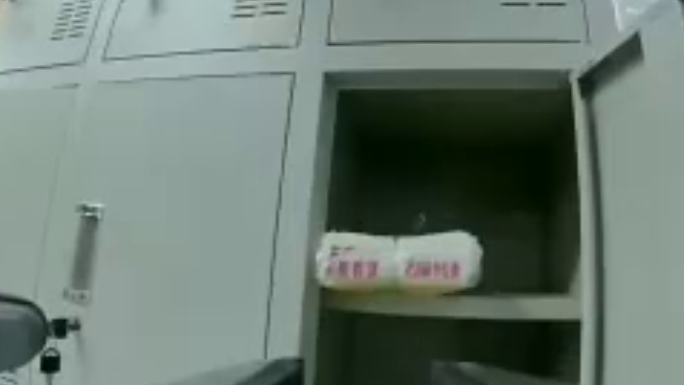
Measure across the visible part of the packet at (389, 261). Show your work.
True size: about 13.6 cm
Endpoints: (317, 261), (481, 261)
Size in pixels = 481 - 317 = 164 px
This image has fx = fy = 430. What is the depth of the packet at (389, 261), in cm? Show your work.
Distance = focal length * true size / size in pixels = 430 * 13.6 / 164 = 35.7 cm
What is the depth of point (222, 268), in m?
0.375
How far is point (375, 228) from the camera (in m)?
0.743
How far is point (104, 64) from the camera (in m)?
0.468
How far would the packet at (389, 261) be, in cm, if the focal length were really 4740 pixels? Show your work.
Distance = focal length * true size / size in pixels = 4740 * 13.6 / 164 = 393.1 cm
